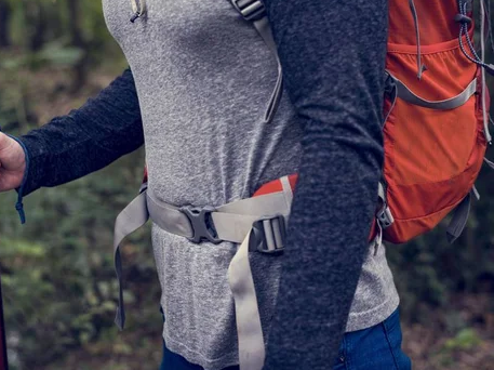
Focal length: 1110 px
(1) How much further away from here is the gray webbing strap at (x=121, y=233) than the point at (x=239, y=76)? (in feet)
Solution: 0.9 ft
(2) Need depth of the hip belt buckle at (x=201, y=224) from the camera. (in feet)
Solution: 4.2 ft
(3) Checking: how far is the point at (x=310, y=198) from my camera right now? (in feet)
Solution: 3.8 ft
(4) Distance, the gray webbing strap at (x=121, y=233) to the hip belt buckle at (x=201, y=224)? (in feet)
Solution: 0.8 ft
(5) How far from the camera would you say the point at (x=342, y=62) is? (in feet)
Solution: 3.7 ft
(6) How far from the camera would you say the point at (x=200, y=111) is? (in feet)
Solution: 4.2 ft
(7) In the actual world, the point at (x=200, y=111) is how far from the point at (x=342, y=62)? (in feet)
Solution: 0.7 ft
